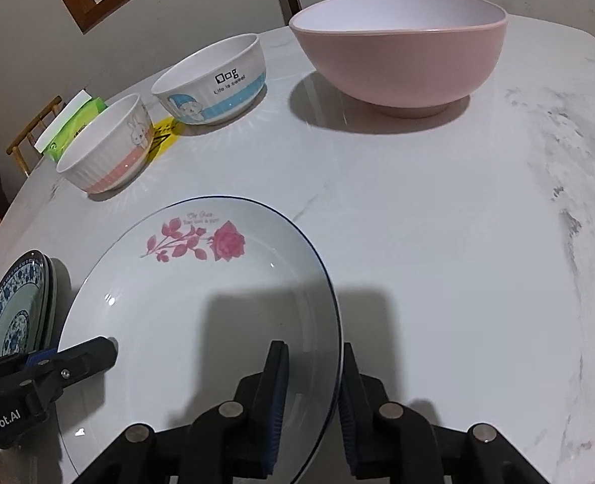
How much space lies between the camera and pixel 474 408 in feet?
0.314

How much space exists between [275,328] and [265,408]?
6.4cm

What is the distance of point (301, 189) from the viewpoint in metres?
0.193

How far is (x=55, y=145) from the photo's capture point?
38.0 cm

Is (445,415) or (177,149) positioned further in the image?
(177,149)

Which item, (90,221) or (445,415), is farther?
(90,221)

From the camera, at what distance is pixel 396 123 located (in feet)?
0.678

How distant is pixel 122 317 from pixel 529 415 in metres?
0.222

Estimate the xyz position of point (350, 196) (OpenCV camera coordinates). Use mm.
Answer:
(31, -27, 177)

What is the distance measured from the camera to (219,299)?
15.8 centimetres

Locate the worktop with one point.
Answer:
[465,221]

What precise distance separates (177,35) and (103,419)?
125.8 centimetres

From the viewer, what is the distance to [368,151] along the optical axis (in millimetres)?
196

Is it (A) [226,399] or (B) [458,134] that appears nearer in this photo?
(A) [226,399]

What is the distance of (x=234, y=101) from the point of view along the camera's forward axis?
25.0 cm

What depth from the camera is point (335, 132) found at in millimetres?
219

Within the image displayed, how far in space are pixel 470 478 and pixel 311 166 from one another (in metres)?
0.190

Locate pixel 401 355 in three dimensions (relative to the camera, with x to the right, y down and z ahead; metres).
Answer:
(0.044, 0.047, 0.119)
